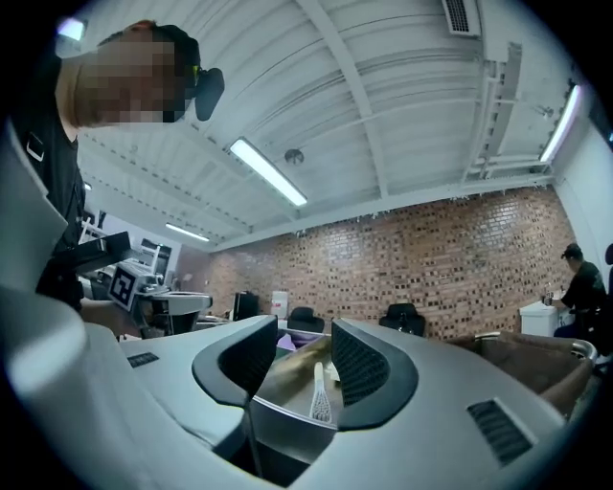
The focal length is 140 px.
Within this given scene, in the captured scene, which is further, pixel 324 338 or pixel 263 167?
pixel 263 167

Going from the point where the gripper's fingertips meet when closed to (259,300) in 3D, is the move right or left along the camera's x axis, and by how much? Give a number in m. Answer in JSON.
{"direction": "left", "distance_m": 0.961}

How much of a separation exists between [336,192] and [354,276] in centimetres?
151.4

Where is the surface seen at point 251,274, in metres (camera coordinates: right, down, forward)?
(-1.292, 0.715, 3.440)

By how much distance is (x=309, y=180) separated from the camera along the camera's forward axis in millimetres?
2294

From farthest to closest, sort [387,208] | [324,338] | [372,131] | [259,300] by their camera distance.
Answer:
[259,300] → [387,208] → [372,131] → [324,338]

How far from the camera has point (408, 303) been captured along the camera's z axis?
146.5cm

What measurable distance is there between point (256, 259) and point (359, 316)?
2.677 m

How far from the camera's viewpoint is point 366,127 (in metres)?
1.233

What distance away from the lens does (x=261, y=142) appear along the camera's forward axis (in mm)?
1655

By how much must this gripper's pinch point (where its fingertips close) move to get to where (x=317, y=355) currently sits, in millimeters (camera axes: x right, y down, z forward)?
(58, 342, 335)

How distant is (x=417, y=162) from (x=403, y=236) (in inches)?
45.68

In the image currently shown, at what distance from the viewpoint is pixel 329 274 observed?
7.591ft

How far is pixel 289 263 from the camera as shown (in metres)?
2.873

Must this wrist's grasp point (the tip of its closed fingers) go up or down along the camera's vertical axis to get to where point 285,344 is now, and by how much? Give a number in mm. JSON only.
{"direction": "down", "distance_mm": 352}

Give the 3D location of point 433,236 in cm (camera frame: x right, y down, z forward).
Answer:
(183.1, -12.3, 161.9)

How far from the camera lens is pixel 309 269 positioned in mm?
2561

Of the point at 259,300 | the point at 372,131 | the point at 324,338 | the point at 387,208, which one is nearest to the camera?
the point at 324,338

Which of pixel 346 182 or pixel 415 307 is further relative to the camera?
pixel 346 182

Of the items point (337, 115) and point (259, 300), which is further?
point (259, 300)

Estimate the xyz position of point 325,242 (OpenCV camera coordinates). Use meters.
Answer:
(0.396, -0.054, 2.573)

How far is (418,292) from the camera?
1531 mm

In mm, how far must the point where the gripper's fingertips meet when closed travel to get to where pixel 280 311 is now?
2450

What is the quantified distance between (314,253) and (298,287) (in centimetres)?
69.8

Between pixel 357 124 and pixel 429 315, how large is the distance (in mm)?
2495

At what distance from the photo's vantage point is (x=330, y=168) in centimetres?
203.3

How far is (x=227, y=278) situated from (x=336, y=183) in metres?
3.902
